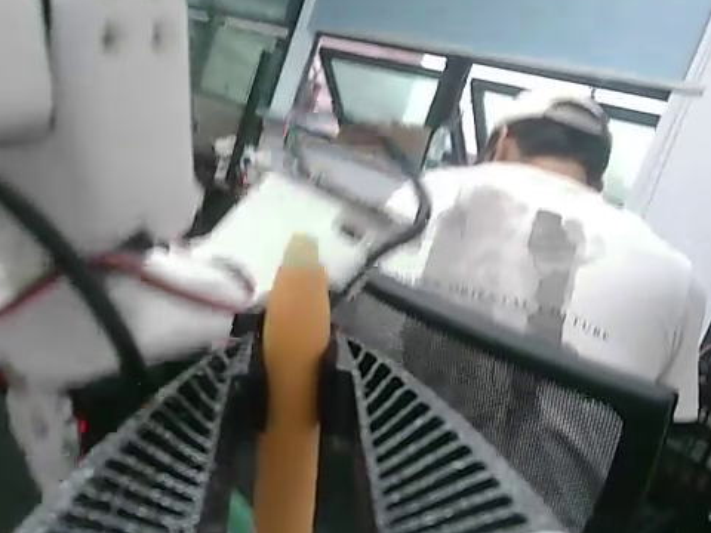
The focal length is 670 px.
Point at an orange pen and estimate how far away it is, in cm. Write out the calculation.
Position in the image: (288, 505)
Edges: (264, 427), (321, 430)
Size in pixels = sqrt((321 - 264)^2 + (430 - 427)^2) = 57 px
True size: about 1.1 cm
Depth = focal length * true size / size in pixels = 670 * 1.1 / 57 = 12.9 cm
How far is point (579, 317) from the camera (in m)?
0.713
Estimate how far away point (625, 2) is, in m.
1.787
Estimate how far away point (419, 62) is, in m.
2.200
